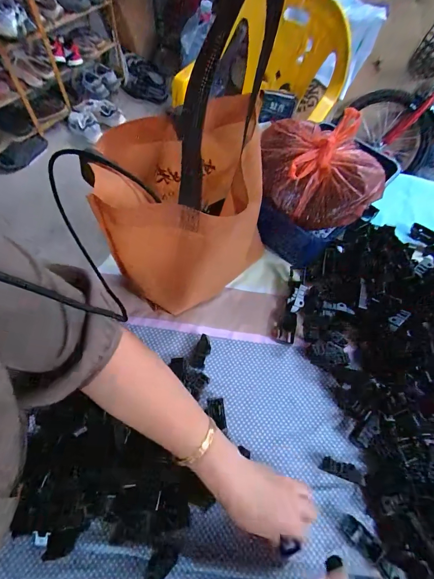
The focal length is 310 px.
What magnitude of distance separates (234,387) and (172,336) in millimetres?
118

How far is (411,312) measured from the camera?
17.89 inches

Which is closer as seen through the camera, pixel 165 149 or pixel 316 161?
pixel 165 149

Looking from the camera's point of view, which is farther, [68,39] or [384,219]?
[68,39]

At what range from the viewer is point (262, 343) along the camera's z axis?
0.485 metres

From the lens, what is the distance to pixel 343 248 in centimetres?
53.5

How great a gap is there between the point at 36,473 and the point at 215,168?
0.438 metres

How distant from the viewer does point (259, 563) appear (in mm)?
352

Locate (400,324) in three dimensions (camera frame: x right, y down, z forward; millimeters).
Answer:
(265, 50, 452)

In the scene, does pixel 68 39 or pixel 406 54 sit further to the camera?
pixel 406 54

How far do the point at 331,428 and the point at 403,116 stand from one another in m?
1.920

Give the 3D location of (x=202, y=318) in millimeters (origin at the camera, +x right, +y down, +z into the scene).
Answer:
(-23, 46, 498)

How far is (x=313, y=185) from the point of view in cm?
45.5

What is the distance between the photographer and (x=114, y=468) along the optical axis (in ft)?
1.225

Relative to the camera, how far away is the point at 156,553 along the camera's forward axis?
358mm

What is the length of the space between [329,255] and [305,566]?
0.422m

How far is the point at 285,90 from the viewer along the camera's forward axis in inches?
53.35

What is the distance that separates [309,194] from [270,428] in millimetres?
341

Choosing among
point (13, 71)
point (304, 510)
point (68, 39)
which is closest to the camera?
point (304, 510)

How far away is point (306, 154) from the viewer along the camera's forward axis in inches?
17.40

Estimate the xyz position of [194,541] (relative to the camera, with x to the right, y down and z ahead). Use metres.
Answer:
(-0.026, 0.290, 0.360)

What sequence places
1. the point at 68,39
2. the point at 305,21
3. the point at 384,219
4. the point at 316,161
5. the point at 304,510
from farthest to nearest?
1. the point at 68,39
2. the point at 305,21
3. the point at 384,219
4. the point at 316,161
5. the point at 304,510

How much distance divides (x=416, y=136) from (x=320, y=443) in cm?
206.5
